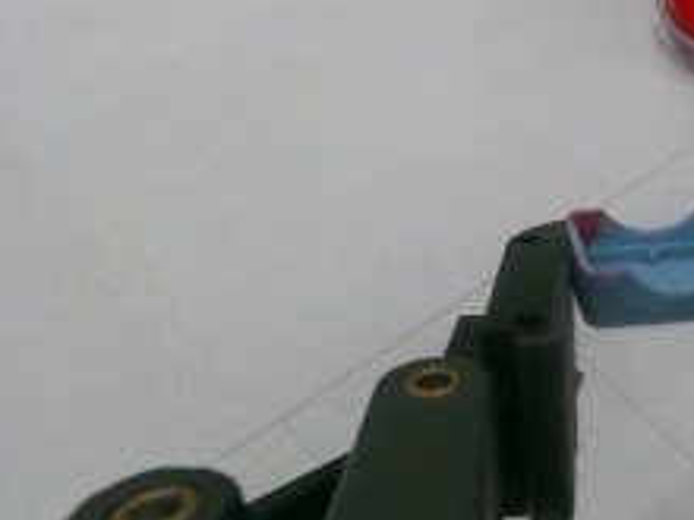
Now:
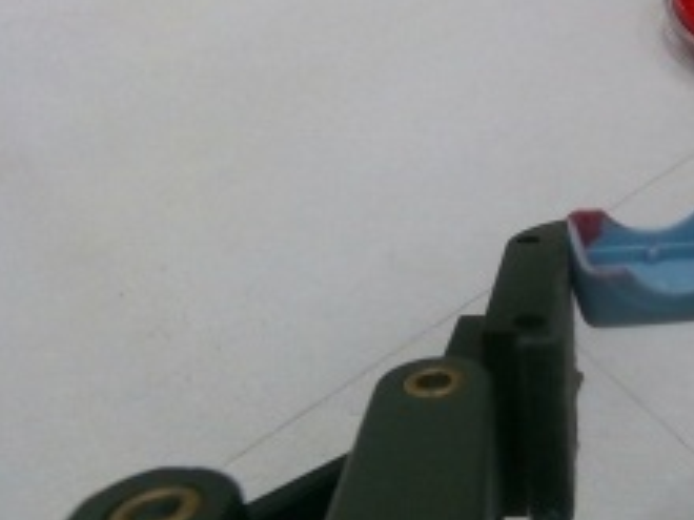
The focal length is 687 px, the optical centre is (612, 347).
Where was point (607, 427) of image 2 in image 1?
[596, 426]
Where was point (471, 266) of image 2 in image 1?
[462, 265]
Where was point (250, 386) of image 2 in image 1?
[240, 386]
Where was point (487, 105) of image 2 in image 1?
[478, 104]
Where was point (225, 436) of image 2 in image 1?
[214, 436]
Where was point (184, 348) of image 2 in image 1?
[174, 348]
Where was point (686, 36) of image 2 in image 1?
[677, 34]
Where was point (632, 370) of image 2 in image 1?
[622, 369]
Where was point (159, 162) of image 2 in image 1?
[149, 162]
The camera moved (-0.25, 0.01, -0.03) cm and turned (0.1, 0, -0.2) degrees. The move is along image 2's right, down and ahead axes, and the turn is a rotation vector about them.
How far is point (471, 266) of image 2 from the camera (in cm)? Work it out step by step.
Same point in image 1: (462, 265)
Lens distortion: small
Without the rotation = (462, 265) rotated by (-0.1, 0, 0.2) degrees = (462, 266)
Shift in x = 462 − 471 = -9 px, too small to triangulate
Depth ≈ 19.5 cm
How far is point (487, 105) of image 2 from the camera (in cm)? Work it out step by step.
Same point in image 1: (478, 104)
Lens distortion: small
Without the rotation = (478, 104) rotated by (-0.1, 0, 0.2) degrees = (479, 105)
Shift in x = 479 − 487 = -8 px, too small to triangulate
Depth ≈ 23.6 cm
